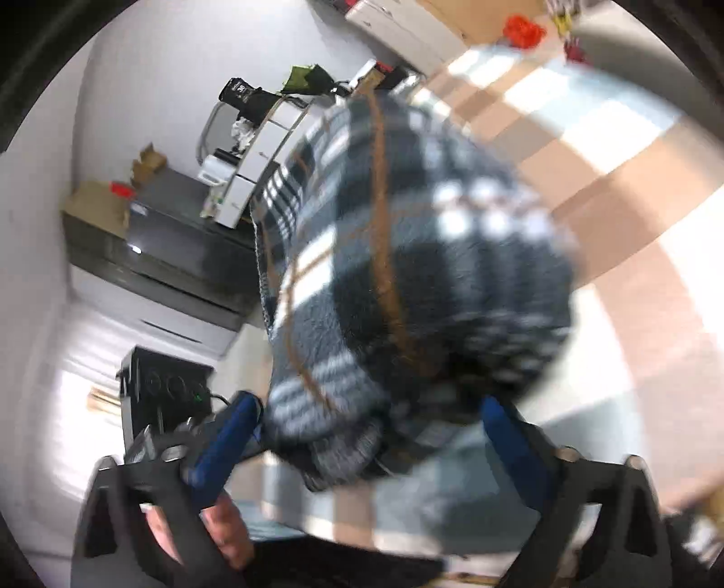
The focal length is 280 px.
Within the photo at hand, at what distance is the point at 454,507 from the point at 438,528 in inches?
0.94

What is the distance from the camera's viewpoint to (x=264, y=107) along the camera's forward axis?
1072mm

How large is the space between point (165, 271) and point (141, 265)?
24.5 cm

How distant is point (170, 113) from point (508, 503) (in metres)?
2.308

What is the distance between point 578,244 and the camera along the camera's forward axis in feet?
0.520

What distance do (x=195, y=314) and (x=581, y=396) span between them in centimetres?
275.2

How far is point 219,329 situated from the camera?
243.3 cm

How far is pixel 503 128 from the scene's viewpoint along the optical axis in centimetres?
25.6

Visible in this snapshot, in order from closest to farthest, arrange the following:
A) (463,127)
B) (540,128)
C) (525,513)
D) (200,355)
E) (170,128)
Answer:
(525,513), (540,128), (463,127), (170,128), (200,355)

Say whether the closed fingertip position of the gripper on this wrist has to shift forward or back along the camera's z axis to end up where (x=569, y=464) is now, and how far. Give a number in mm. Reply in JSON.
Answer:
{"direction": "back", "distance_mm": 69}

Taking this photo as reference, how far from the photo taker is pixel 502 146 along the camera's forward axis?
0.818 feet

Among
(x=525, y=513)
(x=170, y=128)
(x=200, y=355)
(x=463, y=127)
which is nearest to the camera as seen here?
(x=525, y=513)

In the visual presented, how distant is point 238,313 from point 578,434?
2569 mm

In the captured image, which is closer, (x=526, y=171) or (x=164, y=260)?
(x=526, y=171)

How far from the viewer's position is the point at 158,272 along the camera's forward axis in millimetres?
1793

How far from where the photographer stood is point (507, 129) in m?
0.249

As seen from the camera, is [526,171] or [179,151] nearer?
[526,171]

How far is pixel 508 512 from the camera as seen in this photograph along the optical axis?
129 mm

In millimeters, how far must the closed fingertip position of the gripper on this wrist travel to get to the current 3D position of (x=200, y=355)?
3220

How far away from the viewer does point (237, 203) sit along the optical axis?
1.430m

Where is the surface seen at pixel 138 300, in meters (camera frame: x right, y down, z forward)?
(-2.167, -0.106, 1.955)

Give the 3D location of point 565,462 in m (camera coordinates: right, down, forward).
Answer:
(0.061, 0.047, 0.061)

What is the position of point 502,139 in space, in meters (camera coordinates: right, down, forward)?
(0.155, -0.201, 0.253)

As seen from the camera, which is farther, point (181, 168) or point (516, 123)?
point (181, 168)

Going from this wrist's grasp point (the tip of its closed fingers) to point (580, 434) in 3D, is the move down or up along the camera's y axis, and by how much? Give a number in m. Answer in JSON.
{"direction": "down", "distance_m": 0.037}

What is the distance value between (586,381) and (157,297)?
2.783 m

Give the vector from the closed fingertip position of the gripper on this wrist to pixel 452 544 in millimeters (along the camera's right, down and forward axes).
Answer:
(60, 134, 16)
